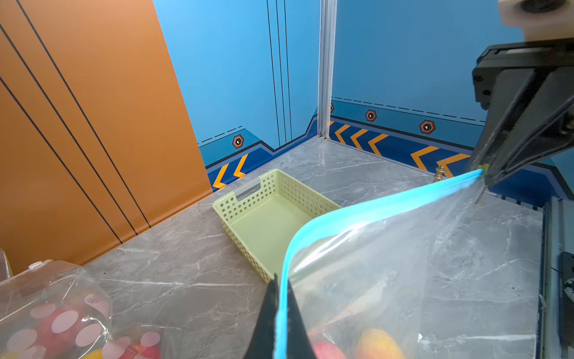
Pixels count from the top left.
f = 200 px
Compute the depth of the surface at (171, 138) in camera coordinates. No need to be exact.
Close to 55 cm.
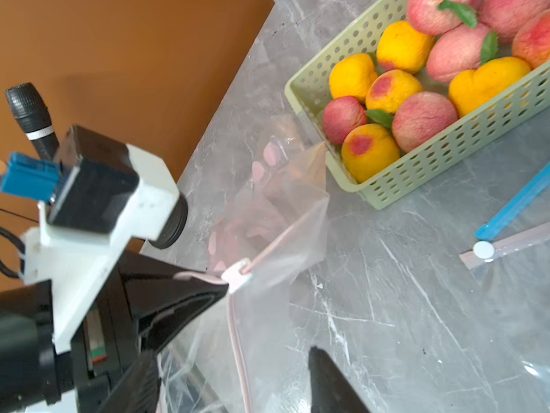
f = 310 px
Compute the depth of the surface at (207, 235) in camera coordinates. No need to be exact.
Close to 55 cm.
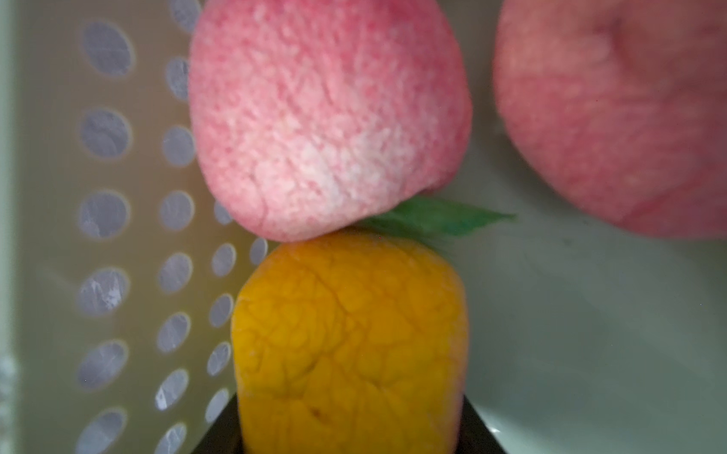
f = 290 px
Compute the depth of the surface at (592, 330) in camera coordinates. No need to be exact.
Close to 9 cm.
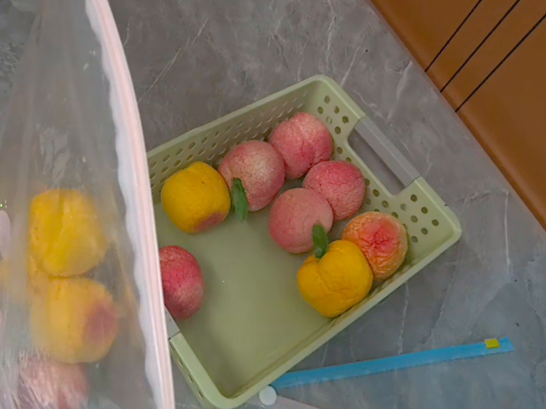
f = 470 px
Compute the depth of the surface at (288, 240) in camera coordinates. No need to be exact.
Close to 46 cm.
